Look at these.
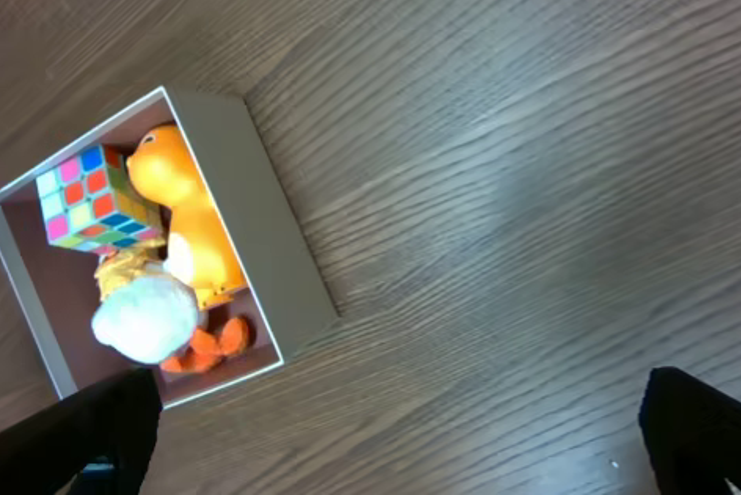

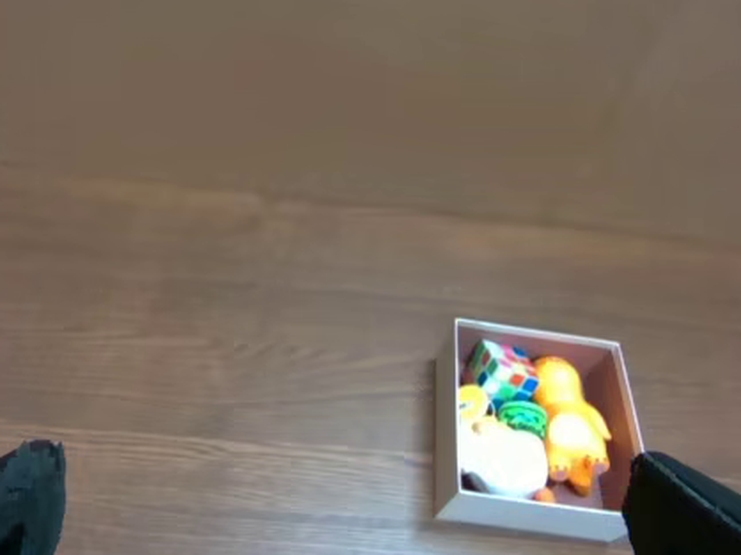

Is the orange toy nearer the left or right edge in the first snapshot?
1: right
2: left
2

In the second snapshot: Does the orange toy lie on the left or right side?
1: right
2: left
1

